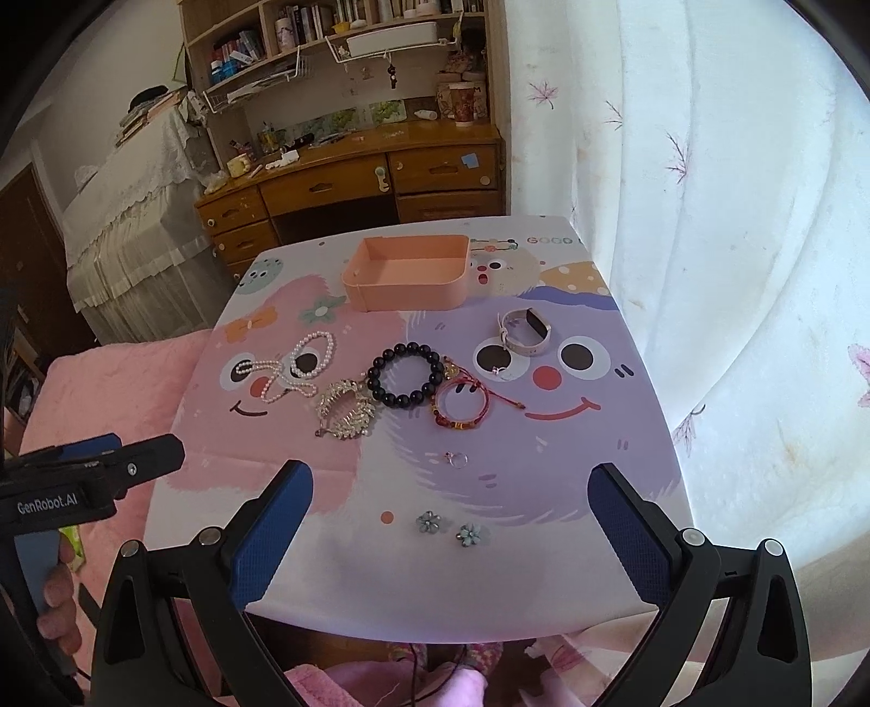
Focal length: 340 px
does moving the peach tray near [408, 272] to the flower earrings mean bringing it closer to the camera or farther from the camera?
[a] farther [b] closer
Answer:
b
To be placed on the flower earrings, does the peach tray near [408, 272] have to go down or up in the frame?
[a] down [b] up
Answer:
a
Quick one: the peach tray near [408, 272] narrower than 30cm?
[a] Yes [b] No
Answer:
a
